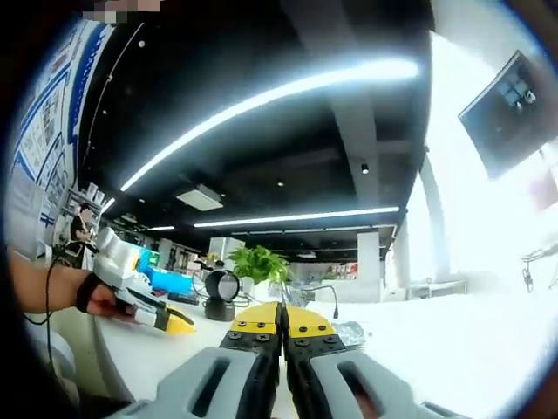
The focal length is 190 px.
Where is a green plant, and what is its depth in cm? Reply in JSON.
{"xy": [258, 264], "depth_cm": 96.5}
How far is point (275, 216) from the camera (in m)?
4.578
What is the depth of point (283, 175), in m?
3.274
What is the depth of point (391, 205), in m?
3.779
